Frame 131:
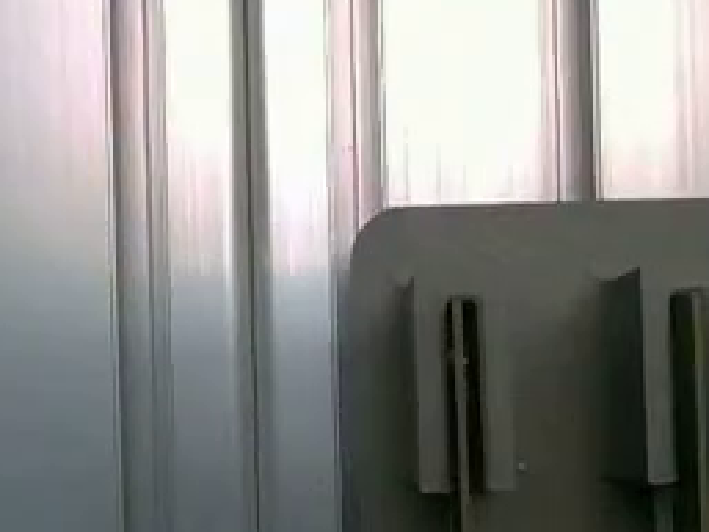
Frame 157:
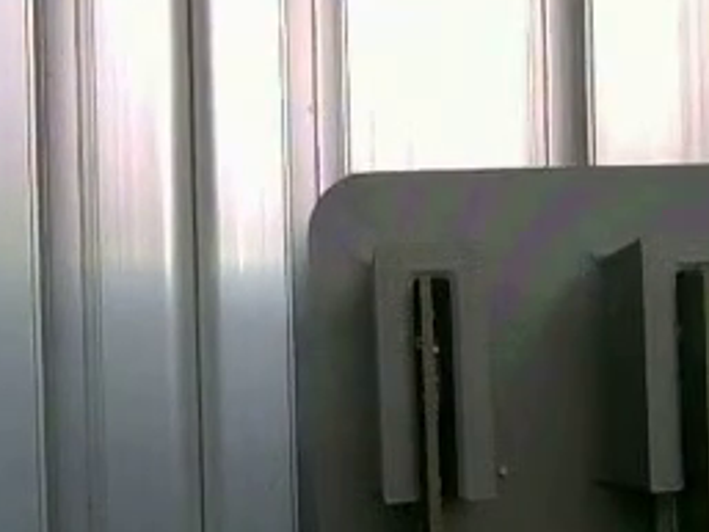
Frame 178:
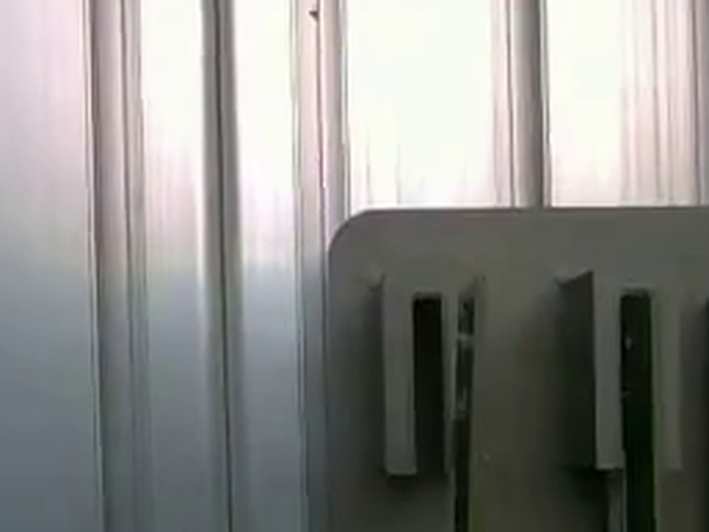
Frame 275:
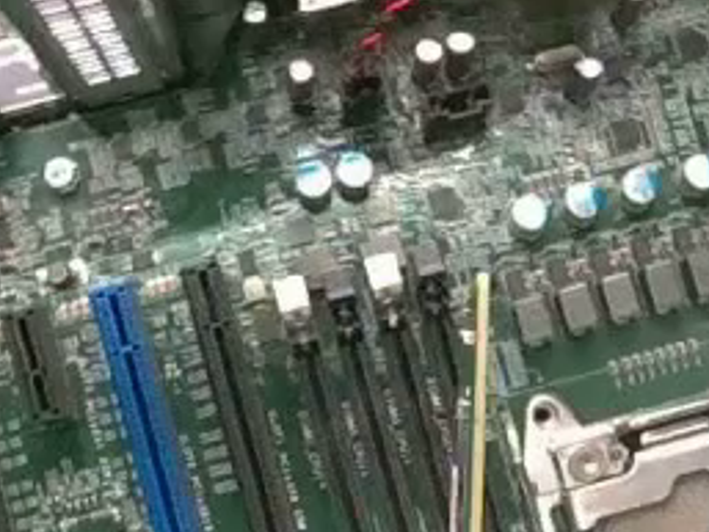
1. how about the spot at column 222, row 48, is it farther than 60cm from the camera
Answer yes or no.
no
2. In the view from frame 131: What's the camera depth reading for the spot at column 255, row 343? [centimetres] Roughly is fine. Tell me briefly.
Roughly 20cm from the viewpoint.
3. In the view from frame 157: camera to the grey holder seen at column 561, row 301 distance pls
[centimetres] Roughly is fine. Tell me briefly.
The grey holder seen at column 561, row 301 sits about 17cm away.
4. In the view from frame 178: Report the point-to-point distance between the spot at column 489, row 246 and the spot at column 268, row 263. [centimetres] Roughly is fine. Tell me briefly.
I get 4cm.
